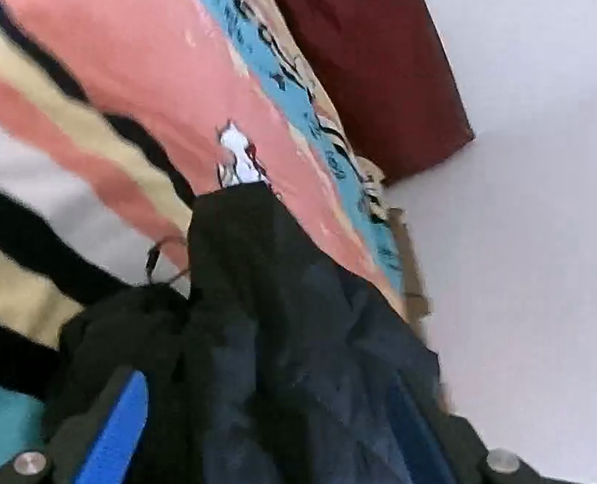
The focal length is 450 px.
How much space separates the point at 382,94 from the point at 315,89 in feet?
1.045

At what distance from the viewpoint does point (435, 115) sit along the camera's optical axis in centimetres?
177.6

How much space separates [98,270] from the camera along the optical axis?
32.1 cm

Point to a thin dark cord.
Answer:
(151,258)

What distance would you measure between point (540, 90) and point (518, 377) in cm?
131.6

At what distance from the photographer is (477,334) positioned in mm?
1382

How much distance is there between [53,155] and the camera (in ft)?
0.987

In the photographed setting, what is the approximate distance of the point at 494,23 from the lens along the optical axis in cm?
157.8

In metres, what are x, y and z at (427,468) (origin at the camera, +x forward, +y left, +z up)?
(0.085, -0.028, -0.048)

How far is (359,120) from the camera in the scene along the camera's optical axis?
1739 millimetres

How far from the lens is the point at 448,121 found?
1.808m

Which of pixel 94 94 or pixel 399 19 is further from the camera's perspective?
pixel 399 19

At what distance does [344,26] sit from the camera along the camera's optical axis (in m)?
1.472

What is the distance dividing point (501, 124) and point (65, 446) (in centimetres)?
218.3

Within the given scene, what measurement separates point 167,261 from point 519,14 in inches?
71.83

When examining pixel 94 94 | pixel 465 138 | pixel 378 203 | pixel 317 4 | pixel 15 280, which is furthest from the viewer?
pixel 465 138

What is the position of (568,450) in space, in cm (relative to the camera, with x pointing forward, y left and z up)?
(100.2, -77.2, -57.4)

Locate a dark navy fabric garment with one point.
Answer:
(294,420)

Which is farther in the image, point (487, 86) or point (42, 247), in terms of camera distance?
point (487, 86)
